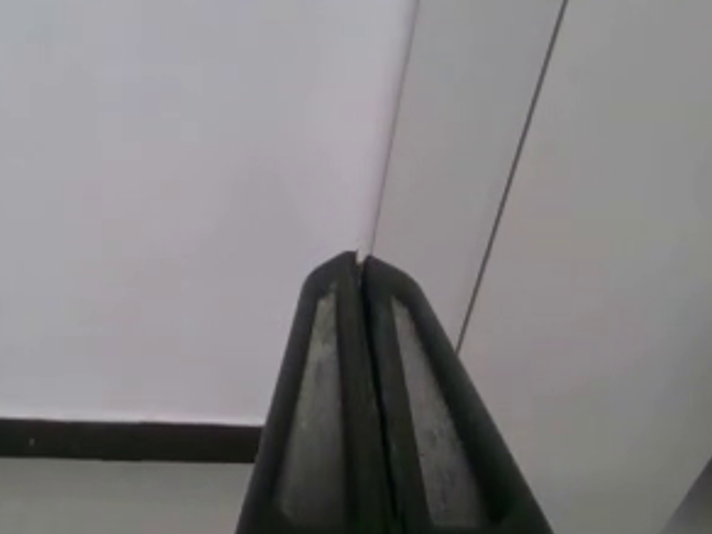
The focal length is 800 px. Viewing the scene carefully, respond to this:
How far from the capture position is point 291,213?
87.0 cm

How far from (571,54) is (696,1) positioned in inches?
2.88

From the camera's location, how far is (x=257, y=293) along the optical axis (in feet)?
3.046

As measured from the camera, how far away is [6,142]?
77.9 centimetres

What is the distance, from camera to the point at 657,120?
20.27 inches

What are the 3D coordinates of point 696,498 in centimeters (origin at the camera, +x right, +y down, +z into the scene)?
(42.8, 29.5, 102.4)

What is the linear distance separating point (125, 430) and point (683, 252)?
72.2 centimetres

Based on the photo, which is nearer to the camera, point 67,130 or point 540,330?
point 540,330

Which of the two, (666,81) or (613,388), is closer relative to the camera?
(666,81)

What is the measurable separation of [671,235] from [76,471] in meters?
0.800

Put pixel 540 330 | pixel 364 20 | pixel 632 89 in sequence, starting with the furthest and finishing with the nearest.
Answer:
pixel 364 20, pixel 540 330, pixel 632 89

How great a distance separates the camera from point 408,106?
0.762 m

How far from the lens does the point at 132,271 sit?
2.905 feet

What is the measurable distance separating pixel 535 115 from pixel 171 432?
710 millimetres

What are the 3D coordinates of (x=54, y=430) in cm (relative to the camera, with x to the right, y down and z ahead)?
(-39.4, 21.2, 99.7)

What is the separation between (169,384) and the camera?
39.03 inches

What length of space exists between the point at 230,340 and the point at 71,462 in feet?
0.962

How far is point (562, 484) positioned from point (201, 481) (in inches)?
19.98

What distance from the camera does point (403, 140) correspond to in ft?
2.544

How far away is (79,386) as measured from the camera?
97.3 centimetres

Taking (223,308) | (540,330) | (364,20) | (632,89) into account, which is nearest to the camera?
(632,89)

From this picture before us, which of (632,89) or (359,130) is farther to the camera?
(359,130)

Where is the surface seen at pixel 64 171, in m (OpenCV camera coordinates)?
(-0.303, -0.098, 0.807)
